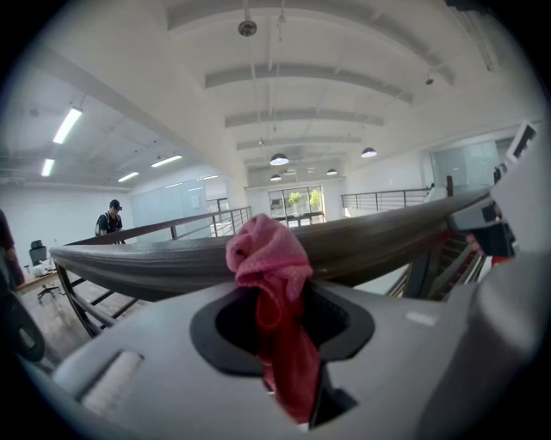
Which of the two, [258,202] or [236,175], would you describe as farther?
[258,202]

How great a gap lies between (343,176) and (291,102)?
16.789ft

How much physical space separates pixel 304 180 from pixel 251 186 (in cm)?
289.6

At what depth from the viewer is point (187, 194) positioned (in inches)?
172.97

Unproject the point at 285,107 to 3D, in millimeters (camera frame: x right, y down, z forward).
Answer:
(252, -3005, 3071)

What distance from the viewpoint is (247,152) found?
5.414 m

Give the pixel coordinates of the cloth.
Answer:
(268, 259)

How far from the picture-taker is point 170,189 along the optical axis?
169.66 inches

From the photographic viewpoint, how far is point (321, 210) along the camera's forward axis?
772.2cm

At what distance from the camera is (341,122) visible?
3.728m

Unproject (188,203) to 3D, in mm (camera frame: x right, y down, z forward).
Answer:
(-3393, -362, 4412)

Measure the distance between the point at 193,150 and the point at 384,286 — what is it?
414.3 centimetres

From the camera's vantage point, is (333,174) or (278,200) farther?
(278,200)

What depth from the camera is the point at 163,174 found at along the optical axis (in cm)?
419.1

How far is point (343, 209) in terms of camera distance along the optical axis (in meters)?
7.433

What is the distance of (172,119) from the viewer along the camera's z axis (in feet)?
3.744

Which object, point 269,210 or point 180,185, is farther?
point 269,210

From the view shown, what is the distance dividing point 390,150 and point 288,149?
4.275 meters

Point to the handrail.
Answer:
(146, 262)
